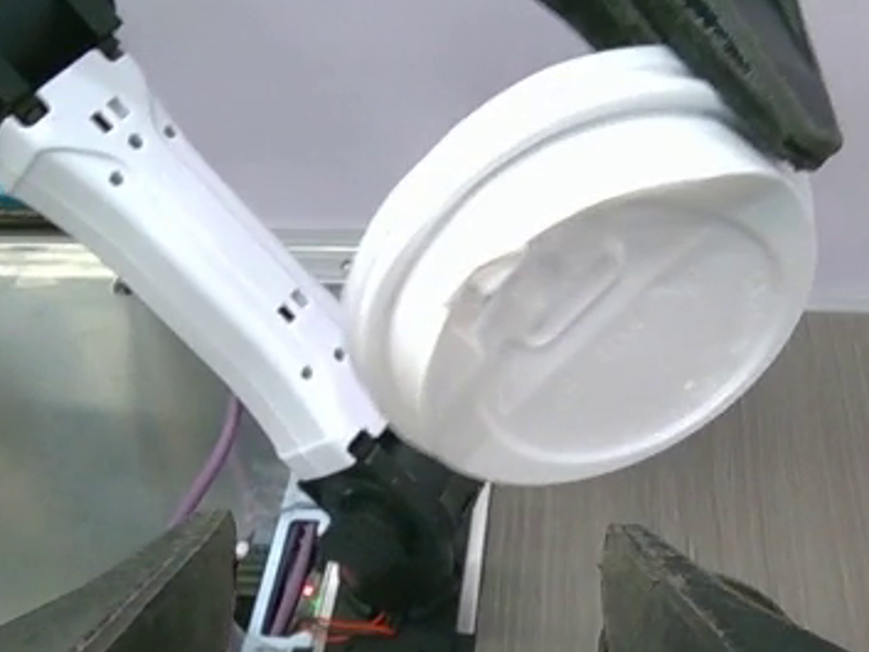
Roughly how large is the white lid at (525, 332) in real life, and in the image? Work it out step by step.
Physical size ≈ 7.6 cm
Edges: (414, 444), (730, 128)
Size in pixels = √((730 − 414)² + (444 − 128)²) = 447 px
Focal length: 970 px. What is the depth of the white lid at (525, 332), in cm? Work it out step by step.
Depth = focal length × physical size ÷ size in pixels = 970 × 7.6 ÷ 447 = 16.5 cm
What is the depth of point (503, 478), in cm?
19.1
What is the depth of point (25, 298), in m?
0.76
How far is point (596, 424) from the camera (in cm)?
18.5
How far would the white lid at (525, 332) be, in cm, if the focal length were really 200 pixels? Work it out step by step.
Depth = focal length × physical size ÷ size in pixels = 200 × 7.6 ÷ 447 = 3.4 cm
